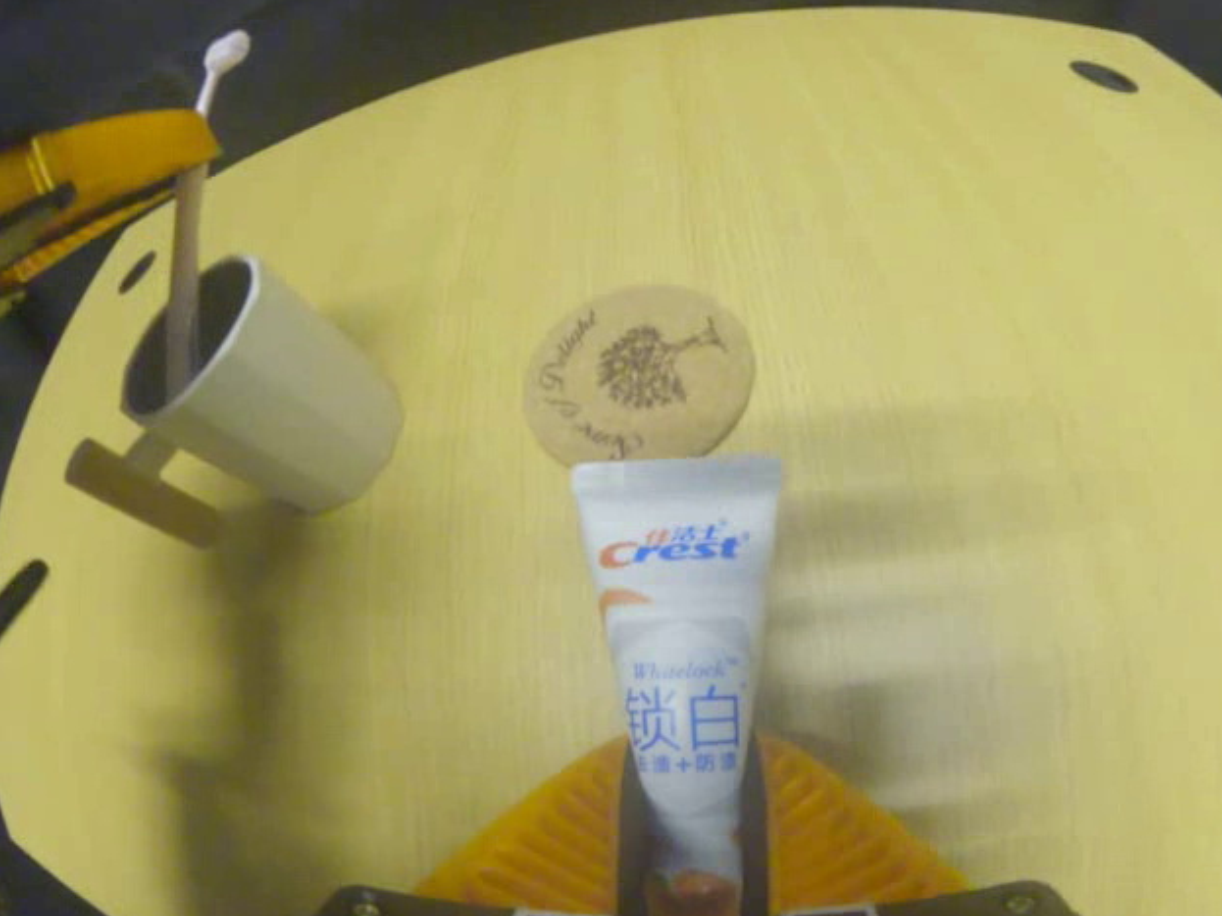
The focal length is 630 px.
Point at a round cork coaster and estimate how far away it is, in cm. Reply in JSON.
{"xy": [638, 373], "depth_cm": 24.4}
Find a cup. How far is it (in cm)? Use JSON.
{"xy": [281, 412], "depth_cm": 18.9}
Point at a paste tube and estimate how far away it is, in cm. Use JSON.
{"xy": [673, 510], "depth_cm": 12.0}
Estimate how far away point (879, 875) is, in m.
0.08
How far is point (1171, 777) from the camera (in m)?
0.15
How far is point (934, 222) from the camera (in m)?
0.26
